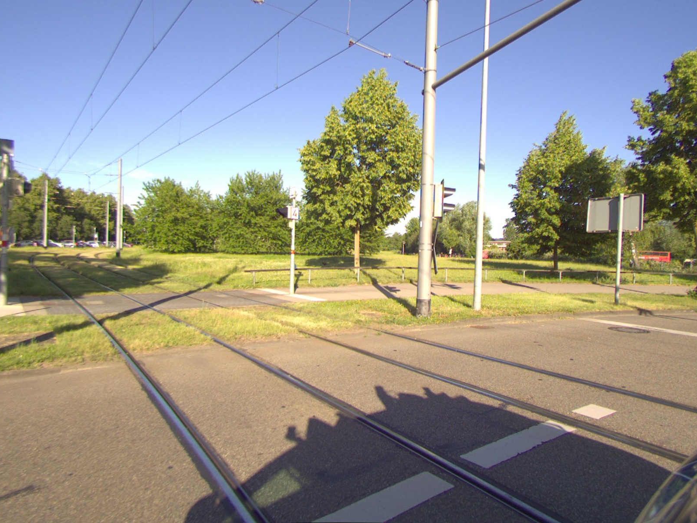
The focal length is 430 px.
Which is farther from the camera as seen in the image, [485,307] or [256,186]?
[256,186]

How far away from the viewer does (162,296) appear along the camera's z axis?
12.9 metres

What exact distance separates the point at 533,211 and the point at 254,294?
18.4 metres

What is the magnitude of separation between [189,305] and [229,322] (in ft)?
9.80

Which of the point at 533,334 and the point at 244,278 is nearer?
the point at 533,334

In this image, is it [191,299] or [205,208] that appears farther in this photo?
[205,208]

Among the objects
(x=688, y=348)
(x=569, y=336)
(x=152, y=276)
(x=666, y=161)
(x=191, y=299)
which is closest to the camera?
(x=688, y=348)

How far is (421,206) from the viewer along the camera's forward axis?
10254 millimetres

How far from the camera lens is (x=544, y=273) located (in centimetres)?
2500

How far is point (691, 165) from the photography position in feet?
50.2

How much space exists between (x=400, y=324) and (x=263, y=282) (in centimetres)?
908

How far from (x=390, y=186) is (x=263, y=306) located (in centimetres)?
1037

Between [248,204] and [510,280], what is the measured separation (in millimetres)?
34618

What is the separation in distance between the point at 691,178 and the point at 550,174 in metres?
8.47

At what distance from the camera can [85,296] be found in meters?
12.4

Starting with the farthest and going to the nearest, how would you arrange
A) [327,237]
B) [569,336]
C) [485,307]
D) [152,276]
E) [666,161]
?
[327,237], [152,276], [666,161], [485,307], [569,336]

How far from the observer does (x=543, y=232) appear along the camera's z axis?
23871 mm

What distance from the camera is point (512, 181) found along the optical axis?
26610 mm

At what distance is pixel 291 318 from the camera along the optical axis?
30.2ft

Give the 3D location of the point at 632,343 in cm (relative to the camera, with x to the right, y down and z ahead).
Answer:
(505, 140, 784)

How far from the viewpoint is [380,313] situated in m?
10.4

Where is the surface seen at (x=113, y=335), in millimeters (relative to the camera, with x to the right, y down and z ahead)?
(-3986, 1206, 7236)

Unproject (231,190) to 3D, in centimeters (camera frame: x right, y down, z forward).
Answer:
(-1306, -761, 4789)
